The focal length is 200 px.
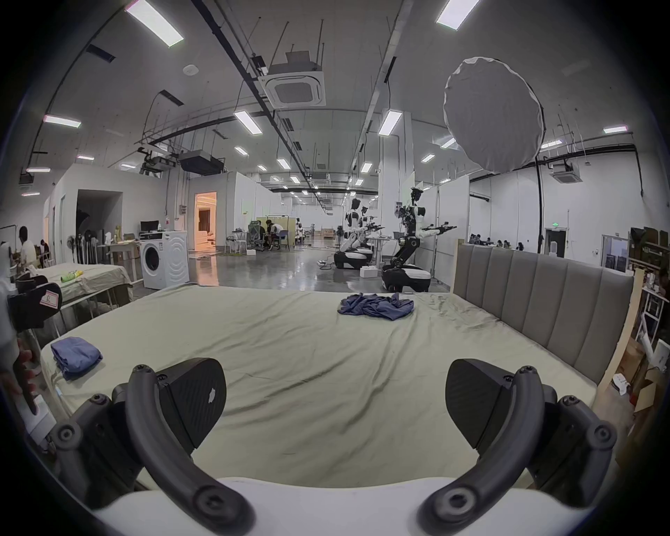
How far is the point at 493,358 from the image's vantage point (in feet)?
1.558

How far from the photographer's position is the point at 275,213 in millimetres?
7575

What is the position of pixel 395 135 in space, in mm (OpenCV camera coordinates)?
(2025, -4485, 5527)

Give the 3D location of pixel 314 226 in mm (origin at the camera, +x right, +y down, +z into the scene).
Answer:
(-794, -1629, 7595)

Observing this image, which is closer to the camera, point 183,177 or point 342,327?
point 342,327

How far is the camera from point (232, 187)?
249.93 inches

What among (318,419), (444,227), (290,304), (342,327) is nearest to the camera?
(318,419)

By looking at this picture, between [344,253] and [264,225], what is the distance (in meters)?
4.216

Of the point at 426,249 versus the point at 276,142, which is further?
the point at 276,142

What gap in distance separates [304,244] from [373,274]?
4386mm

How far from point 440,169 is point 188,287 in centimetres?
955.4

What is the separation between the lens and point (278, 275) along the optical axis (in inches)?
143.54

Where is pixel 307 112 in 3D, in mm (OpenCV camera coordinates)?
(-971, -5460, 5528)

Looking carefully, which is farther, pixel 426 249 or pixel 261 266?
pixel 261 266

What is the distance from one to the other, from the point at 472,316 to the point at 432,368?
515 mm

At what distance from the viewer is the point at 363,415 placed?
33.4cm

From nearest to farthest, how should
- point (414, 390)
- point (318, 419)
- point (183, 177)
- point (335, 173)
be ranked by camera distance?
point (318, 419) → point (414, 390) → point (183, 177) → point (335, 173)

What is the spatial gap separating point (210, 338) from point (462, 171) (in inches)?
395.00

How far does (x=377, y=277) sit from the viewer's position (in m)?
3.684

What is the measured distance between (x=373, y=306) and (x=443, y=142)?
28.018 ft

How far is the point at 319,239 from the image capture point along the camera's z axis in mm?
7580

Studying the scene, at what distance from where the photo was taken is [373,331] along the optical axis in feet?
2.343

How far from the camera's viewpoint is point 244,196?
6.898 meters
